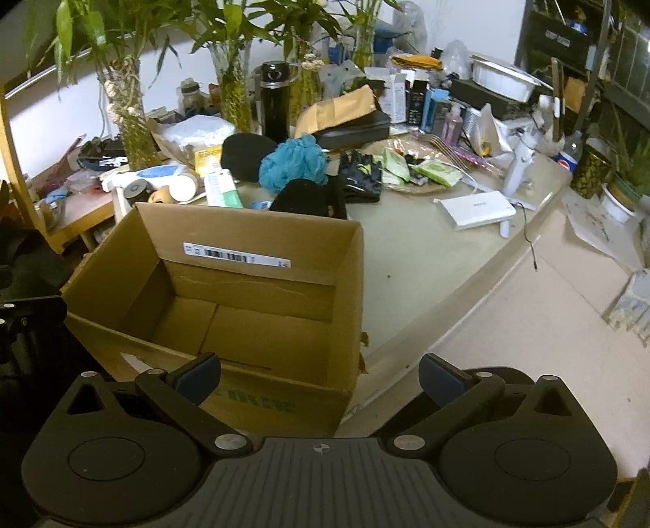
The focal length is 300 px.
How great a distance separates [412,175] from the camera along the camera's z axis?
617mm

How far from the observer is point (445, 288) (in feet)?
1.489

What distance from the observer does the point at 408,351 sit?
0.437m

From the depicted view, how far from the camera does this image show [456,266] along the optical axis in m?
0.482

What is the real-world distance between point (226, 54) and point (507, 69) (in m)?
0.782

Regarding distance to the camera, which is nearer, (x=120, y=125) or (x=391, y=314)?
(x=391, y=314)

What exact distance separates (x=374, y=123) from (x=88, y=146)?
2.778ft

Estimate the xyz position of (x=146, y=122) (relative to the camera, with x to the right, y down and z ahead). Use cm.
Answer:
(-40.0, -36.5, 54.4)

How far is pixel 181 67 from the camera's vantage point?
0.858 m

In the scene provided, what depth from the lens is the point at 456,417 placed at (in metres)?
0.064

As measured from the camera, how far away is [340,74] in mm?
791

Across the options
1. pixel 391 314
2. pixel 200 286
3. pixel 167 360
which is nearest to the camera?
pixel 167 360

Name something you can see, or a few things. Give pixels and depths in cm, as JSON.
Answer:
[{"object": "teal bath pouf", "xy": [293, 163], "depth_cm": 49.1}, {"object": "black beanie", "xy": [305, 197], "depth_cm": 41.8}]

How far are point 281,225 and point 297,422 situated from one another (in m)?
0.178

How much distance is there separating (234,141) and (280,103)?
127mm

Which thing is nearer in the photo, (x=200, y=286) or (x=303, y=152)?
(x=200, y=286)

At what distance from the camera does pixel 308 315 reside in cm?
37.8

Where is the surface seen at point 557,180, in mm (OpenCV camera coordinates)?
(809, -348, 766)
